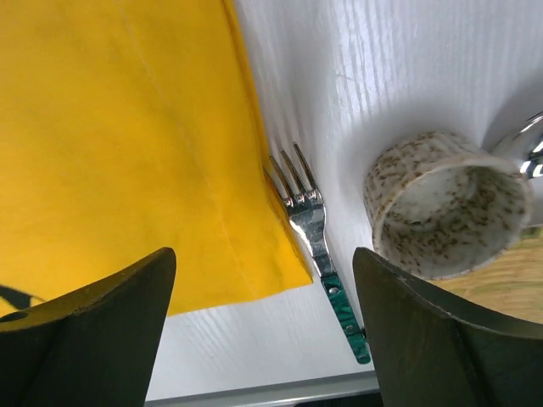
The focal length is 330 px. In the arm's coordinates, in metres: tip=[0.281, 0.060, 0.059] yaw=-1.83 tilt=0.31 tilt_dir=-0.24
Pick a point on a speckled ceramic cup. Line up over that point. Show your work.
Speckled ceramic cup: at (447, 203)
Where the gripper would land: (264, 198)
Offset right in the image ≈ 0.105 m
Offset up in the image ≈ -0.002 m
Image right, in the arm's axes = (cos(yaw), sin(yaw)) = (cos(-1.83), sin(-1.83)) = (-0.256, -0.967)
Image up, in the arm's axes = (-sin(yaw), cos(yaw)) = (0.967, -0.256)
Move = offset right × image right + offset up × image up = 0.105 × (-0.256, -0.967) + (-0.002) × (0.967, -0.256) = (-0.029, -0.101) m
Goal = tip + move = (0.281, 0.060) + (-0.029, -0.101) = (0.252, -0.041) m
Distance to move = √((-0.029)² + (-0.101)²) = 0.105 m
Already lined up (within 0.02 m)? 0.105 ≥ 0.02, so no
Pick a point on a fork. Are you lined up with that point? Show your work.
Fork: at (304, 203)
Where the gripper would land: (264, 198)
Offset right in the image ≈ 0.023 m
Offset up in the image ≈ -0.004 m
Image right, in the arm's axes = (cos(yaw), sin(yaw)) = (cos(-1.83), sin(-1.83)) = (-0.256, -0.967)
Image up, in the arm's axes = (-sin(yaw), cos(yaw)) = (0.967, -0.256)
Move = offset right × image right + offset up × image up = 0.023 × (-0.256, -0.967) + (-0.004) × (0.967, -0.256) = (-0.010, -0.021) m
Goal = tip + move = (0.281, 0.060) + (-0.010, -0.021) = (0.271, 0.039) m
Distance to move = √((-0.010)² + (-0.021)²) = 0.023 m
Lined up (within 0.02 m)? 0.023 ≥ 0.02, so no
